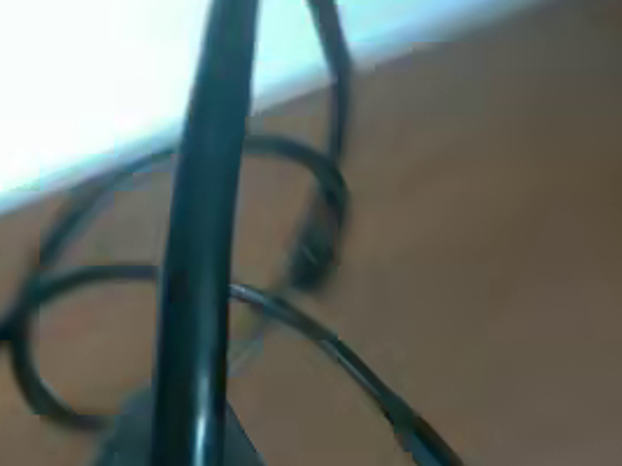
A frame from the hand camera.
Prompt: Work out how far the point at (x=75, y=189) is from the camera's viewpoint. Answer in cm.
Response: Around 48.5 centimeters

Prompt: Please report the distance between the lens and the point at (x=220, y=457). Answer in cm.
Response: Around 7.3 centimeters

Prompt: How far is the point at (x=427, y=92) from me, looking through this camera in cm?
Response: Around 51.9 centimeters

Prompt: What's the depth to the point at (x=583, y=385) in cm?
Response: Around 41.0 centimeters

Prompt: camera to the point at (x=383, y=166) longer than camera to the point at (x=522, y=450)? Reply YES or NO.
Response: YES

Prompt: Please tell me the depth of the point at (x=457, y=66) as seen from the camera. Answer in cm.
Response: Around 53.2 centimeters

